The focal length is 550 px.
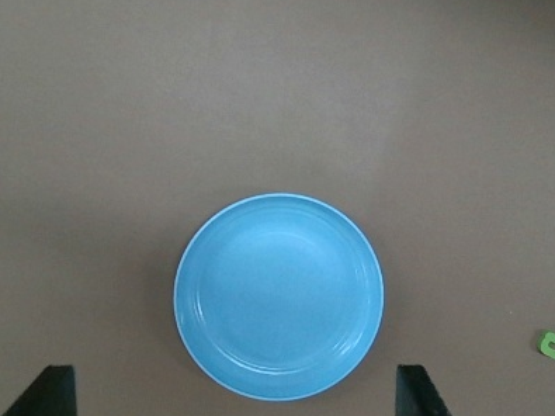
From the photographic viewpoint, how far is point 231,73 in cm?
51.8

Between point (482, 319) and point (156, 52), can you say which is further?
point (482, 319)

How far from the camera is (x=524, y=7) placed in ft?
1.745

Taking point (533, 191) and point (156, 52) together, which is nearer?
point (156, 52)

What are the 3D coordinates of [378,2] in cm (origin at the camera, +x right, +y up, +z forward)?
(9.9, 20.2, 52.1)

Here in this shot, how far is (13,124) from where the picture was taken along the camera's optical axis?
509 millimetres

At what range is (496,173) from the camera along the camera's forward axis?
0.547 meters

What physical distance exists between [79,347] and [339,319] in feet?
0.834

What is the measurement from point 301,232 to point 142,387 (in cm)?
21.7

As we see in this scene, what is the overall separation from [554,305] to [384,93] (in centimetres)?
27.9

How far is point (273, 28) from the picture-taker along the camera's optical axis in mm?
517

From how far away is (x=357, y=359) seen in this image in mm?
528

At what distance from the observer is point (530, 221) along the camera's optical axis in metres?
0.554

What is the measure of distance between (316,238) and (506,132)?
0.218 metres

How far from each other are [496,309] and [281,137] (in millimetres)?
280

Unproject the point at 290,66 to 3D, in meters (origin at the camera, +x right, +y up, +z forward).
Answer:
(0.012, 0.137, 0.522)

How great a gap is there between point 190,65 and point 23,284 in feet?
0.870

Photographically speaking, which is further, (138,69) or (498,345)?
(498,345)

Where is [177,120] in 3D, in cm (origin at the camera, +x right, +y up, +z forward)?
(-9.6, 8.5, 51.9)

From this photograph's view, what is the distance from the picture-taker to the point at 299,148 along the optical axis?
1.740ft

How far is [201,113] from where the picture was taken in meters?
0.520
